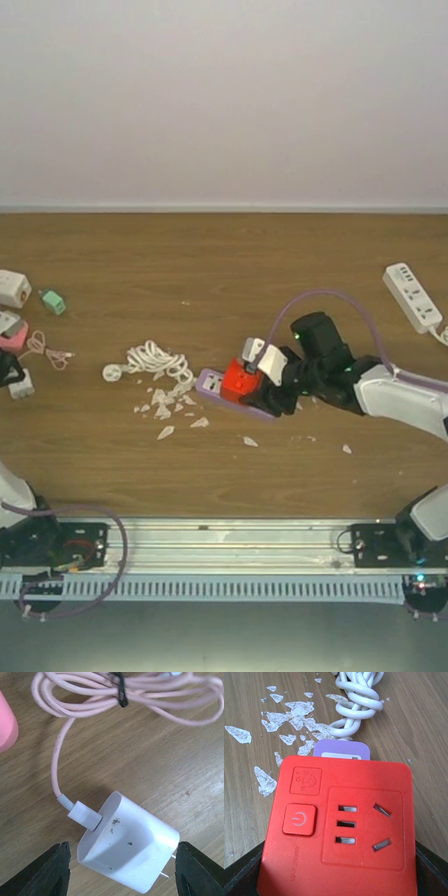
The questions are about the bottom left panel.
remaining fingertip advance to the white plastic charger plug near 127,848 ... 0.4 inches.
